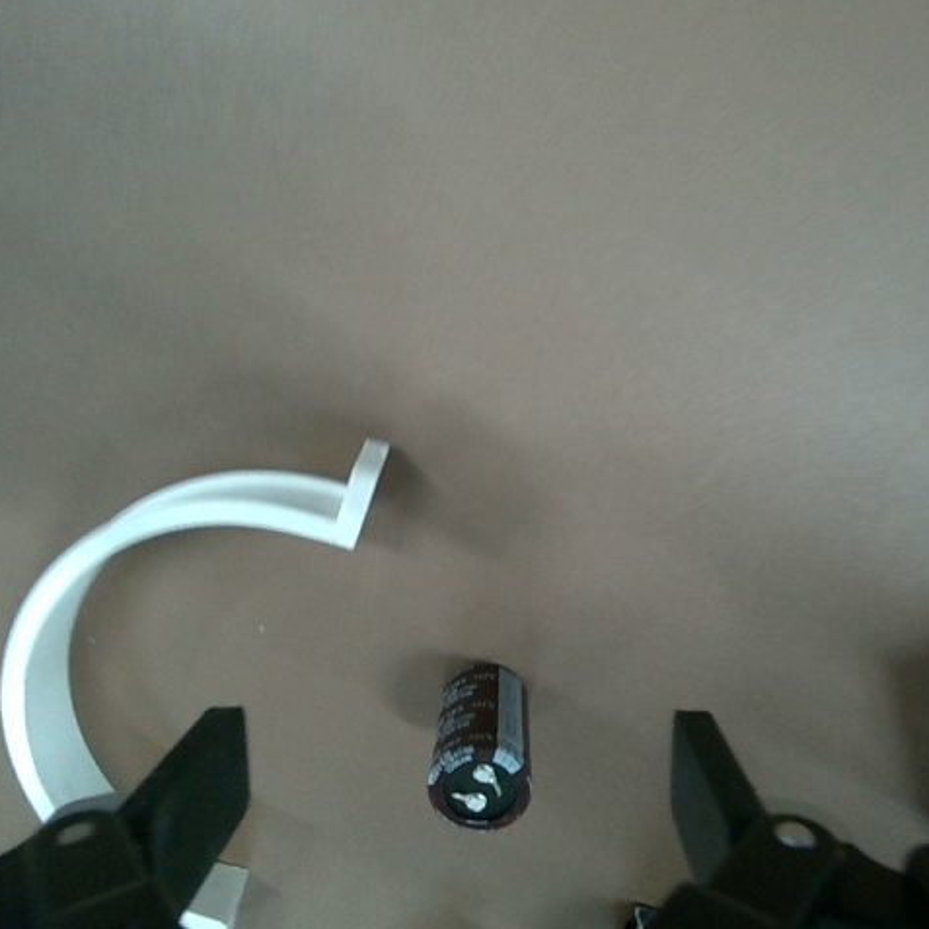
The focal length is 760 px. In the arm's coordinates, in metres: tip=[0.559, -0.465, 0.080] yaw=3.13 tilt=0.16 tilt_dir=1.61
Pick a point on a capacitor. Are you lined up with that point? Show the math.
Capacitor: pixel (482, 762)
Where the gripper would land: (472, 599)
Offset right in the image ≈ 0.003 m
Offset up in the image ≈ -0.029 m
Image right, in the arm's axes = (cos(yaw), sin(yaw)) = (cos(3.13), sin(3.13)) = (-1.000, 0.012)
Image up, in the arm's axes = (-sin(yaw), cos(yaw)) = (-0.012, -1.000)
Move = offset right × image right + offset up × image up = 0.003 × (-1.000, 0.012) + (-0.029) × (-0.012, -1.000) = (-0.003, 0.029) m
New position = tip + move = (0.559, -0.465) + (-0.003, 0.029) = (0.556, -0.436) m
Distance to move = √((-0.003)² + 0.029²) = 0.029 m
Lined up (within 0.02 m)? 0.029 ≥ 0.02, so no
